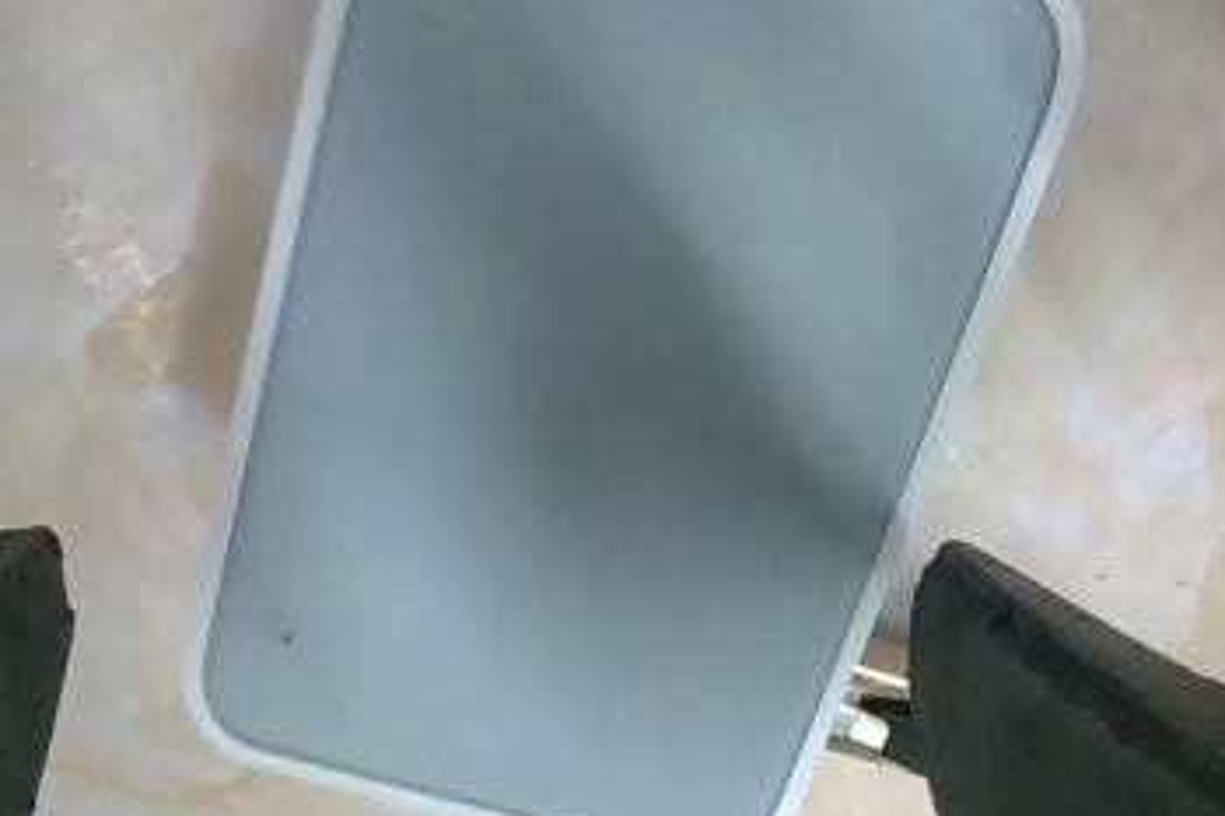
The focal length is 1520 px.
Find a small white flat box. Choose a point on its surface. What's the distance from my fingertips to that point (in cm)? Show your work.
Where the fingertips would meet: at (473, 582), depth ≈ 14.9 cm
Small white flat box: at (645, 334), depth ≈ 14.6 cm
Forward = object depth - fingertip depth = 14.6 - 14.9 = -0.3 cm
Right of the fingertips ≈ 1.7 cm
Down from the fingertips ≈ -2.4 cm
Straight-line distance = √(forward² + right² + down²) = √((-0.3)² + 1.7² + (-2.4)²) = 3.0 cm
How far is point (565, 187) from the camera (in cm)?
14.2
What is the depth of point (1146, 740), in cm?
9.3
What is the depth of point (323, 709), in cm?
16.4
